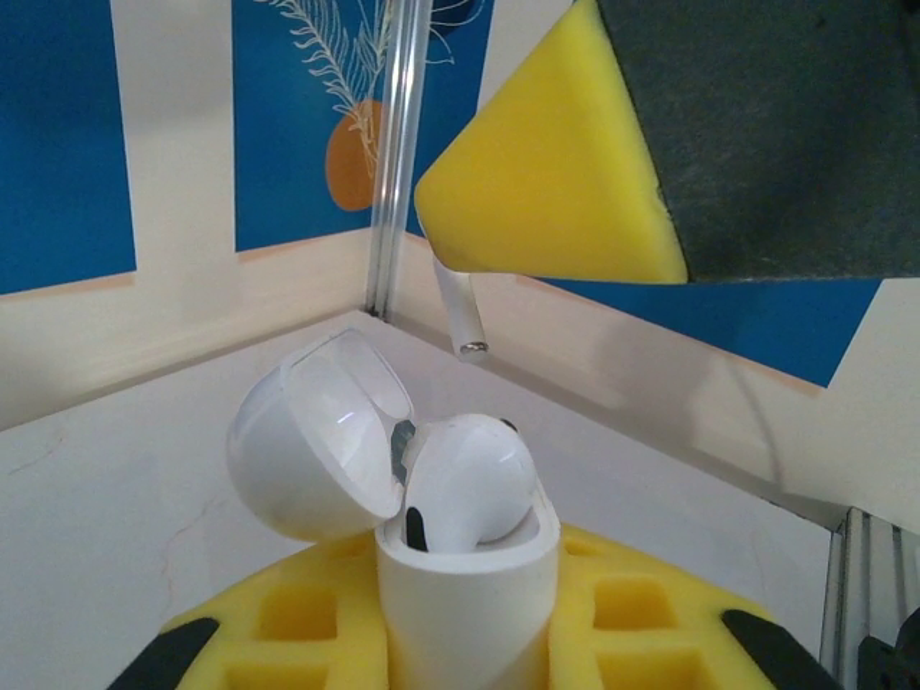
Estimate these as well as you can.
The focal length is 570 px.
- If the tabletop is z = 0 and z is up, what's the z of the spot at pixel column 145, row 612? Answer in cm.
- Its height is 0.0 cm.
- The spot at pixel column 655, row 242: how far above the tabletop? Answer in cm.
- It's 36.7 cm up.
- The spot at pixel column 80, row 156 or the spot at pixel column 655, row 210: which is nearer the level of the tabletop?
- The spot at pixel column 80, row 156 is lower.
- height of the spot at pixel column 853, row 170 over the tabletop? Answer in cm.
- Its height is 37.8 cm.
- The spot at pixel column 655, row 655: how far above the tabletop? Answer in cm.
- It's 33.2 cm up.
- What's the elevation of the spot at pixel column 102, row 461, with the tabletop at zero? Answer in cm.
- It's 0.0 cm up.
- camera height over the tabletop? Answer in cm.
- The camera is at 38.2 cm.
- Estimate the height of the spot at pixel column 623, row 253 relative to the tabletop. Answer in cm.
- Its height is 36.5 cm.
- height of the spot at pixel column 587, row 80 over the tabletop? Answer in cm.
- It's 38.2 cm up.
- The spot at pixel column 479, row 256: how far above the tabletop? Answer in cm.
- It's 35.8 cm up.
